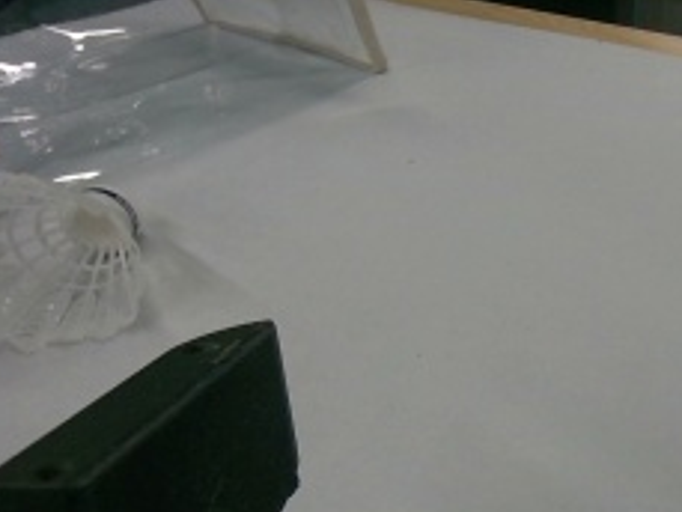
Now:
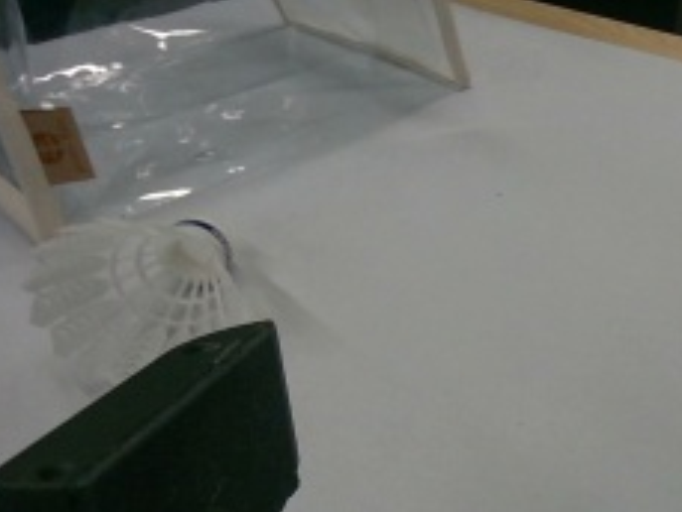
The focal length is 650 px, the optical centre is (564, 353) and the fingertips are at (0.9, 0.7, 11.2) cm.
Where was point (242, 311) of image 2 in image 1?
[150, 276]
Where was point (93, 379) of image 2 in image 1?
out of view
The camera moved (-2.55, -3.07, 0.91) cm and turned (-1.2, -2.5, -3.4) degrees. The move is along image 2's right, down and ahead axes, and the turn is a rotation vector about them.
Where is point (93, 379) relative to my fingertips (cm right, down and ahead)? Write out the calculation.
In image 1: out of view, so can't triangulate
Estimated depth ≈ 23.3 cm
Right of the camera ≈ -17.1 cm
Down from the camera ≈ 0.9 cm
From the fingertips = (right, down, depth) - fingertips = (-17.1, 0.9, 23.3) - (0.9, 0.7, 11.2) = (-18.0, 0.2, 12.1) cm
Between the fingers? no
